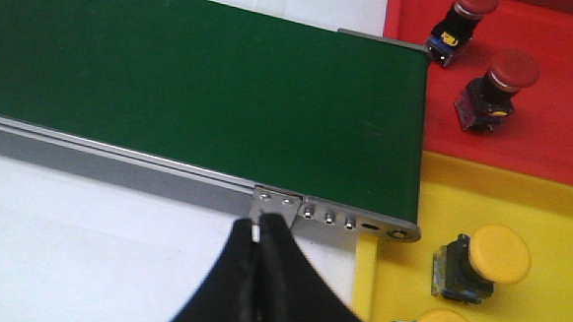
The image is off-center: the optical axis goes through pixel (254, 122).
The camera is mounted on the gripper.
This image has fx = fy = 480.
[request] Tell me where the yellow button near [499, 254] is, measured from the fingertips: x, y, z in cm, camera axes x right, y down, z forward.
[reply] 15.0, 5.0, 18.8
